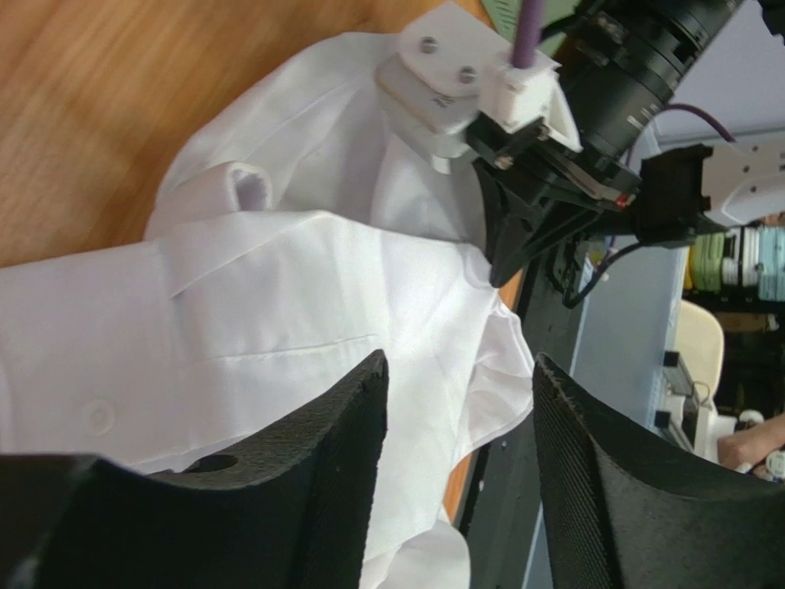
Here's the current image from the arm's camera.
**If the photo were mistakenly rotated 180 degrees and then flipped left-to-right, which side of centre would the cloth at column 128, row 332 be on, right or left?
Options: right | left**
left

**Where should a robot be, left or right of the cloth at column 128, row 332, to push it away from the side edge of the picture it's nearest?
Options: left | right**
left

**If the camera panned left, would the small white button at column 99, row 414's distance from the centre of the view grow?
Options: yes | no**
no

